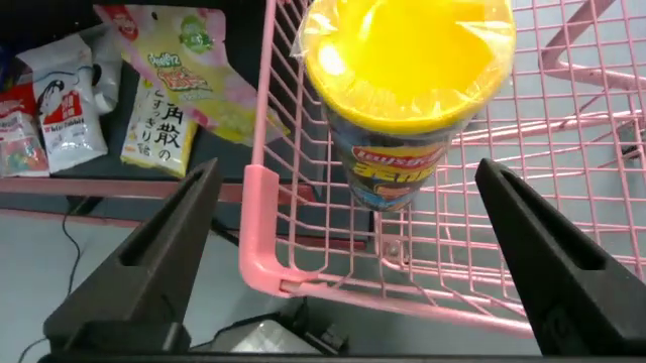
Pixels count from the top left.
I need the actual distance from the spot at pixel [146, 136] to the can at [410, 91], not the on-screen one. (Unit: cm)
Roughly 50.9 cm.

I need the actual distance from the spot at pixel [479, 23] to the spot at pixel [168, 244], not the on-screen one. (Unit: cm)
Roughly 11.3 cm.

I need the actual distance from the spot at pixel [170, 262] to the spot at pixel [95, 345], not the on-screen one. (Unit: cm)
Roughly 2.3 cm.

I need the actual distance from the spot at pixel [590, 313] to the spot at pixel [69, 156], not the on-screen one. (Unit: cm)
Roughly 71.4 cm.

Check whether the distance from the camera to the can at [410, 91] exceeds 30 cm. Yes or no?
No.

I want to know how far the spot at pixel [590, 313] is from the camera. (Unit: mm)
Roughly 67 mm.

